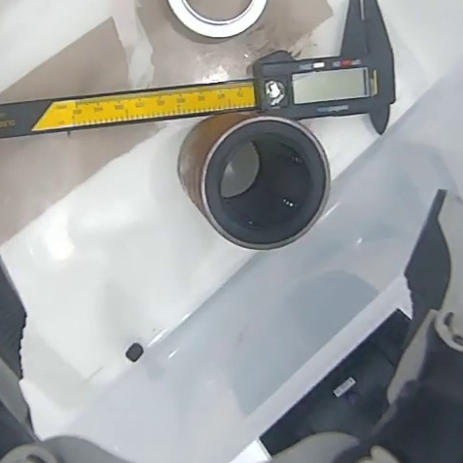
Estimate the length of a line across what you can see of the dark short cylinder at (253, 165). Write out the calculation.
Actual size ~ 4.9 cm
Edge pixels: (253, 117), (253, 249)
Size in pixels = 249 - 117 = 132 px
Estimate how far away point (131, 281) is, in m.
0.24
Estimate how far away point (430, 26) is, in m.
0.24
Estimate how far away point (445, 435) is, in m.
0.07
